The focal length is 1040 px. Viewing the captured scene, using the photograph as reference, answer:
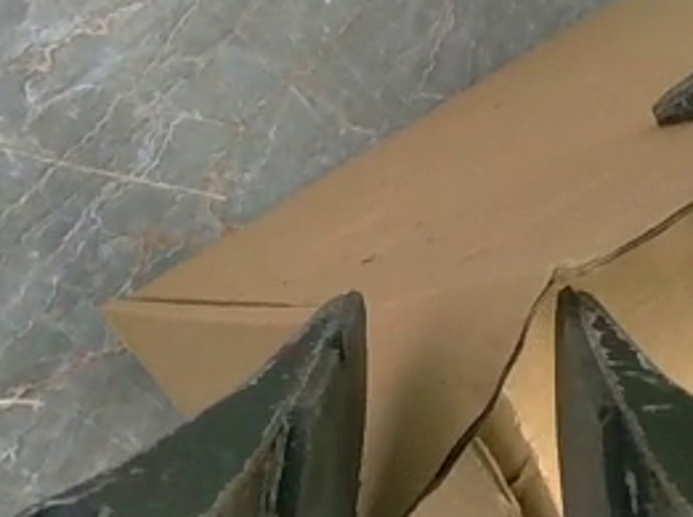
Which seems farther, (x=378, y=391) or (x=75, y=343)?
(x=75, y=343)

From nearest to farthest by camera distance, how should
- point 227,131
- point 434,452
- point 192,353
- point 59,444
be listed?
point 434,452 → point 192,353 → point 59,444 → point 227,131

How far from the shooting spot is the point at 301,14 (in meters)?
0.394

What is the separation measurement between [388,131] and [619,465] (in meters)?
0.312

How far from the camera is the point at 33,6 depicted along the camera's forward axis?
0.363m

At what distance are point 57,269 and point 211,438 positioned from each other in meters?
0.262

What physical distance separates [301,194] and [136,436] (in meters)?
0.095

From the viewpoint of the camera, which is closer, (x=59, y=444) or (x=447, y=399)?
(x=447, y=399)

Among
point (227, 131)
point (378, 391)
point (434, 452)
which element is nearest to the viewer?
point (434, 452)

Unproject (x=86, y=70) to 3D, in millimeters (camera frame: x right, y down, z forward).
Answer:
(-88, -65, 363)

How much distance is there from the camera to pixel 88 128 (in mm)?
359

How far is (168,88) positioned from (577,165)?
192 mm

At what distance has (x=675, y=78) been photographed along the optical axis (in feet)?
0.802

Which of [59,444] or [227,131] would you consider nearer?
[59,444]

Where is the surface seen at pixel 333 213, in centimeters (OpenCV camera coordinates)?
(-0.3, -1.4, 31.2)

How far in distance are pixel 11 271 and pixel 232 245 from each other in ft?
0.224

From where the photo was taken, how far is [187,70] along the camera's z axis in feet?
1.229

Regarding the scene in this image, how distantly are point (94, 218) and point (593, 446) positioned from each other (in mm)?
272

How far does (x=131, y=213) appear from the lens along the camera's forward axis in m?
0.357

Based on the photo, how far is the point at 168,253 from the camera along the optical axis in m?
0.358

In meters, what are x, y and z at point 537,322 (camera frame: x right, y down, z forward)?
(0.033, 0.011, 0.175)

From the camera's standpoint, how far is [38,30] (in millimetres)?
361

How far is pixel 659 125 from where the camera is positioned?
214mm
